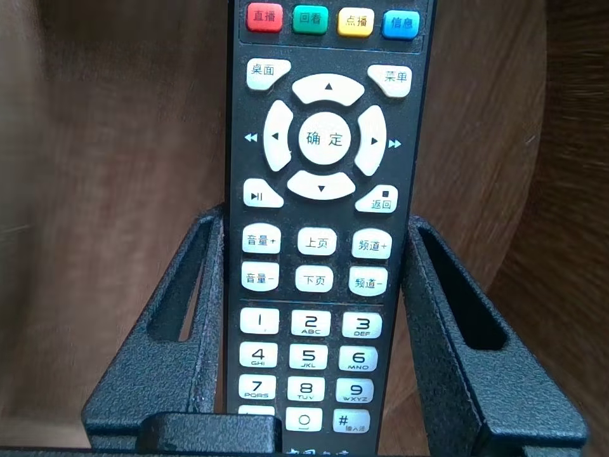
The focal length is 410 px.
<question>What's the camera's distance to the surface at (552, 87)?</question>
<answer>about 16.9 centimetres</answer>
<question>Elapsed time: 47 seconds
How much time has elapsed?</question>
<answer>47 seconds have elapsed.</answer>
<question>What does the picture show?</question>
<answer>A black remote control with white and coloured buttons lies between the two dark jaws of a gripper, above a brown wooden surface.</answer>
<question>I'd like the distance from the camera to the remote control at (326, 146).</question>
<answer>about 10.6 centimetres</answer>
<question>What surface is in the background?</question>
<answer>Brown wood</answer>
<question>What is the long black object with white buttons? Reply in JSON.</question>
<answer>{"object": "remote control"}</answer>
